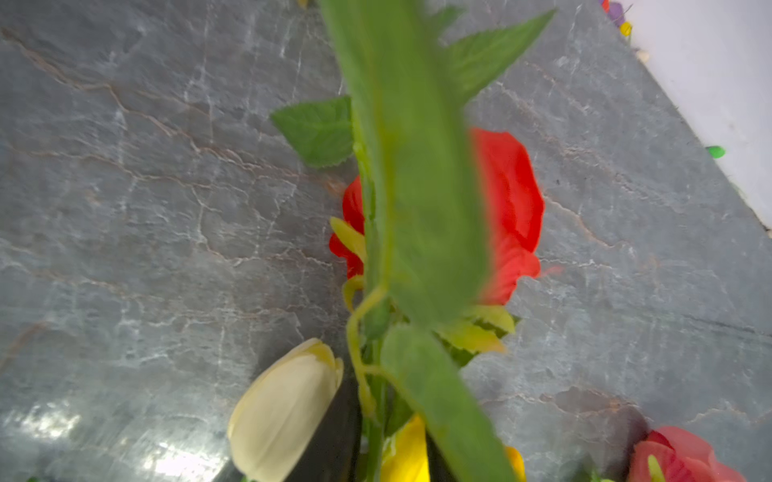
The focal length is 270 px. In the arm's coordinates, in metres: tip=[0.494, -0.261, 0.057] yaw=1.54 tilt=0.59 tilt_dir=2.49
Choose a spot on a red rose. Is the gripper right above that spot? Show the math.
Red rose: at (684, 454)
Spot straight below the gripper: (361, 350)
Gap right in the picture: about 0.201 m
Gap up in the picture: about -0.079 m
Picture right, in the arm's axes = (cos(yaw), sin(yaw)) = (cos(1.54), sin(1.54)) = (0.031, 1.000)
Picture up, in the arm's axes = (-sin(yaw), cos(yaw)) = (-1.000, 0.031)
Move = gap right * picture right + gap up * picture up = 0.201 * (0.031, 1.000) + (-0.079) * (-1.000, 0.031) = (0.085, 0.199) m
Goal = tip + move = (0.494, -0.261) + (0.085, 0.199) = (0.579, -0.062) m
Distance to move = sqrt(0.085^2 + 0.199^2) = 0.216 m
Lined up (within 0.02 m)? 0.216 >= 0.02, so no
